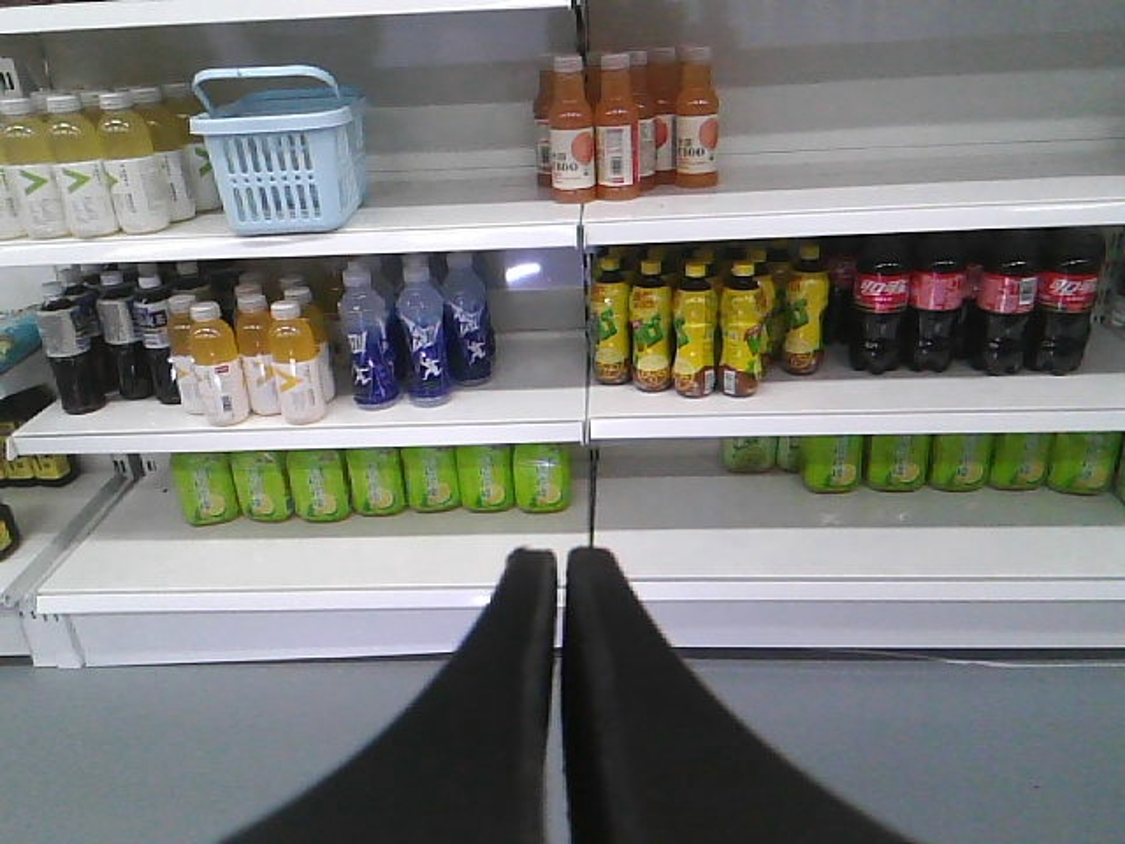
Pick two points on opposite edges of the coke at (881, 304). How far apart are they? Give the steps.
Real size ≈ 7.7 cm
Endpoints: (854, 302), (906, 306)
Apparent size = √((906 − 854)² + (306 − 302)²) = 52 px
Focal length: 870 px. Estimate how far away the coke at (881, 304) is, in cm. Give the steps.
Distance = focal length × real size / apparent size = 870 × 7.7 / 52 = 128.8 cm
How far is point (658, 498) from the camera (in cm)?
154.7
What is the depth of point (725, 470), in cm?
161.7
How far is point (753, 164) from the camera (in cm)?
144.6
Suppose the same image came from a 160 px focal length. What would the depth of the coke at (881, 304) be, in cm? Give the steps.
Distance = focal length × real size / apparent size = 160 × 7.7 / 52 = 23.7 cm
